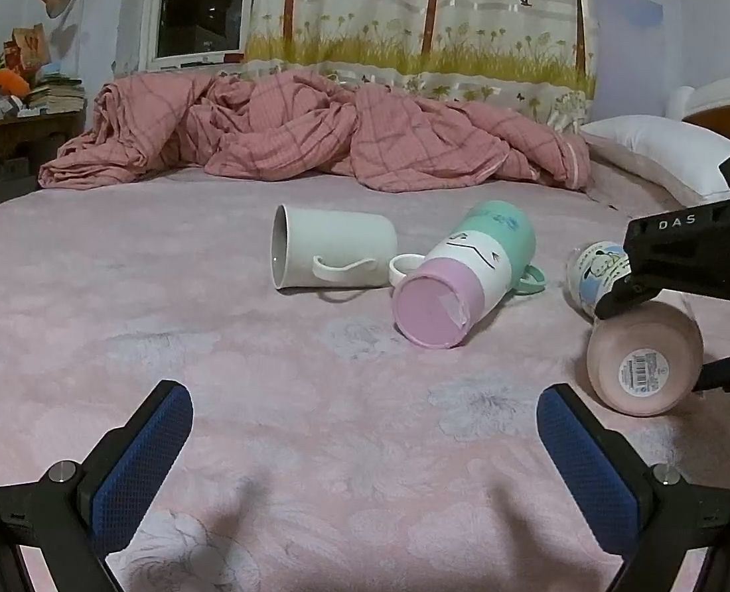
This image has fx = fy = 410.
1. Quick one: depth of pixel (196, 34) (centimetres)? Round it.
134 centimetres
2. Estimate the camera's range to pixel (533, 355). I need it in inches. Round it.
12 inches
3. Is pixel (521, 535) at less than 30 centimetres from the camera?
yes
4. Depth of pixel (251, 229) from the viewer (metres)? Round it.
0.56 metres
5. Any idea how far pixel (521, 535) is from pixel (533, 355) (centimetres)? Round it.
18 centimetres
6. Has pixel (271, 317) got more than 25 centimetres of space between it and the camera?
yes
